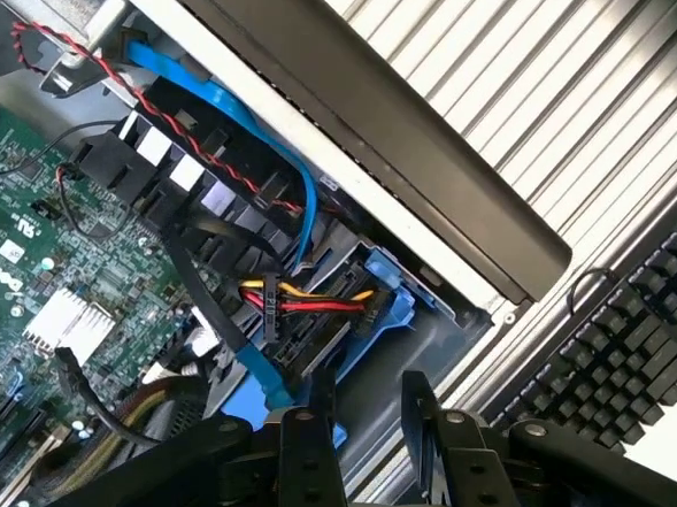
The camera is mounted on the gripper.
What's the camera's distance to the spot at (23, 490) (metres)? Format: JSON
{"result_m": 0.326}
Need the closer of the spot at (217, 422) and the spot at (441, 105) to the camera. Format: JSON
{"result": "spot at (217, 422)"}
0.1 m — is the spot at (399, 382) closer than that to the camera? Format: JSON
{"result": false}
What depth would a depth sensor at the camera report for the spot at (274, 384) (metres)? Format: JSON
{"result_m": 0.191}
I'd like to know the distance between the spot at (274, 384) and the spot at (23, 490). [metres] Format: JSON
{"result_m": 0.272}
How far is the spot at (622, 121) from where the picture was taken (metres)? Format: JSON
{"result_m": 0.369}
